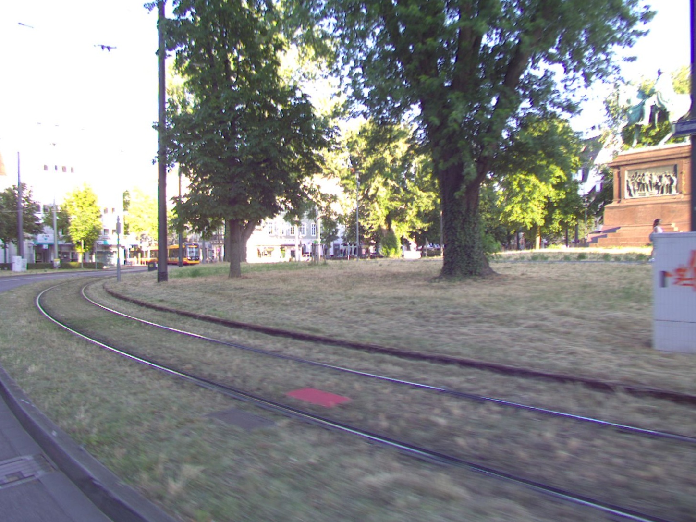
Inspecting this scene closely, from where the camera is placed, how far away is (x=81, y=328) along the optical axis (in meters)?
9.31

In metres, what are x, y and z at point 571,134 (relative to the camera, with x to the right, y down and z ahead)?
(4.83, -2.68, 10.62)

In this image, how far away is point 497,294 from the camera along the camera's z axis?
10574 millimetres

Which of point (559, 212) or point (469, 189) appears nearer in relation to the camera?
point (469, 189)

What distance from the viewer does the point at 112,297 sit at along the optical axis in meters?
16.4

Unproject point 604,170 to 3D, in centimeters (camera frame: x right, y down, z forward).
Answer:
(2437, -841, 4689)

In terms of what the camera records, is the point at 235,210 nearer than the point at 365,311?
No

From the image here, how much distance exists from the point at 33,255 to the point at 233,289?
218ft

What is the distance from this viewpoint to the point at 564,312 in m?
7.63

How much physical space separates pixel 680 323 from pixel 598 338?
0.85 m

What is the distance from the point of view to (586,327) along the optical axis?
671cm

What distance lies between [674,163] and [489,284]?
23.2 m

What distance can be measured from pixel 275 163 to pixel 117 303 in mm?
8898

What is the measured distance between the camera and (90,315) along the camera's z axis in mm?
11342

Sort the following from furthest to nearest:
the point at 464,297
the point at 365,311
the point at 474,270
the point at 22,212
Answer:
the point at 22,212, the point at 474,270, the point at 464,297, the point at 365,311

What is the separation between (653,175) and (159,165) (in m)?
27.9

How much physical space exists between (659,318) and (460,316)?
2718 mm

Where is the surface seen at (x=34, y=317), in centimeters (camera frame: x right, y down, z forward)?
(-759, 132, 1123)

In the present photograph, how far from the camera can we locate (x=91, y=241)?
5788 centimetres

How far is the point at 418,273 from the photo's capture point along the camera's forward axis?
1771cm

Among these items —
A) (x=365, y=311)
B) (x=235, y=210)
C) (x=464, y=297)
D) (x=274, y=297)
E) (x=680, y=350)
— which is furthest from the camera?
(x=235, y=210)

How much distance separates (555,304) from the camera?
8.57 meters

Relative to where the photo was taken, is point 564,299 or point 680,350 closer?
point 680,350
